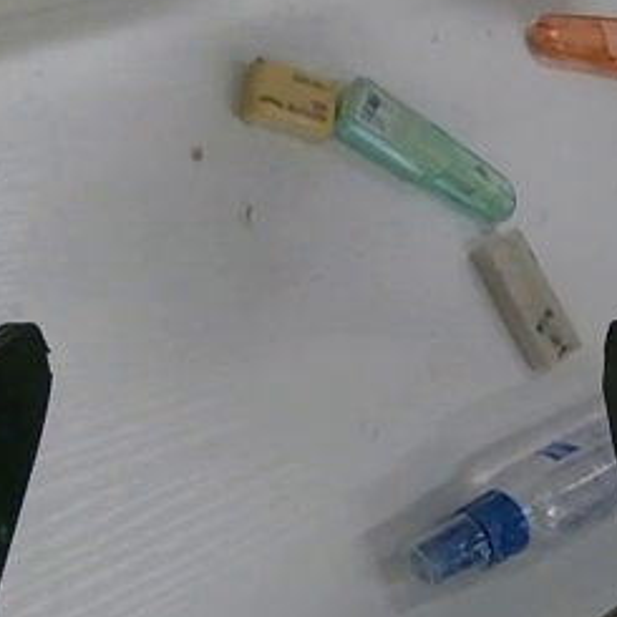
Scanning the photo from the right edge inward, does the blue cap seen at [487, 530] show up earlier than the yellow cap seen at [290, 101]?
yes
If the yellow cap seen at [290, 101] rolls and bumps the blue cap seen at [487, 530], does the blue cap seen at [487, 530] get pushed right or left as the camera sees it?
right
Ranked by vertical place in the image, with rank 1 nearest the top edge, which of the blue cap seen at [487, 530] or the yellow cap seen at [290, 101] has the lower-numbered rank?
the yellow cap
